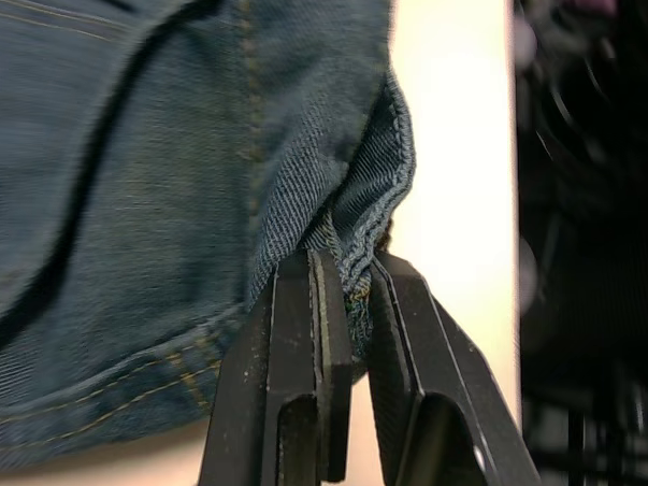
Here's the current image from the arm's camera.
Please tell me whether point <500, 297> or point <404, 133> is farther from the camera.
point <500, 297>
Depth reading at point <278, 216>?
about 10.1 centimetres
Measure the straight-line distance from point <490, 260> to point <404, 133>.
about 9.7 centimetres
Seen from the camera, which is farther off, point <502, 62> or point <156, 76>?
point <502, 62>
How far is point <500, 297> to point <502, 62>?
about 14.1 centimetres
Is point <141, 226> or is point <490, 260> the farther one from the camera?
point <490, 260>
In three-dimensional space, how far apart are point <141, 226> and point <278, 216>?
about 4.2 centimetres
